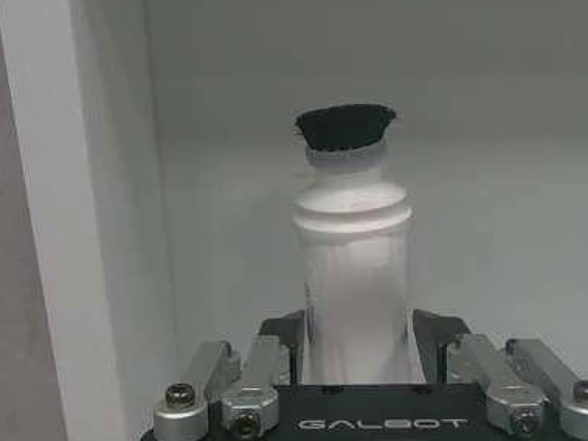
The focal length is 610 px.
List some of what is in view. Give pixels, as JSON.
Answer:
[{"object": "upright white bottle", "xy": [356, 278]}]

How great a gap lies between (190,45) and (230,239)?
0.08 meters

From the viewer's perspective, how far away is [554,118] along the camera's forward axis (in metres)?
0.24

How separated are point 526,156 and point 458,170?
29mm

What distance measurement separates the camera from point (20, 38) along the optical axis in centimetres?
14.8

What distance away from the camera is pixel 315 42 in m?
0.23

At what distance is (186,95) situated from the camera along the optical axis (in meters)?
0.23

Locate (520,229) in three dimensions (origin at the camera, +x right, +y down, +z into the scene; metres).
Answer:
(0.095, 0.004, 0.251)

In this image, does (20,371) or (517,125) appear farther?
(20,371)

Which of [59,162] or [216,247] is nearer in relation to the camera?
[59,162]

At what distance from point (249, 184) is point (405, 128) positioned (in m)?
0.07

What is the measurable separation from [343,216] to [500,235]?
0.339 ft

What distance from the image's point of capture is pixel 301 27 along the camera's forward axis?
22.4 cm

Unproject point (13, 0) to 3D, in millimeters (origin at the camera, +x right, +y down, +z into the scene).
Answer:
(-66, -52, 145)

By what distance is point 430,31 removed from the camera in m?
0.23

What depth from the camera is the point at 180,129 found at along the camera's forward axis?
0.23 meters

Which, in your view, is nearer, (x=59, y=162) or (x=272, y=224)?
(x=59, y=162)

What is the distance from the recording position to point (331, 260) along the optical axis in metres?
0.19
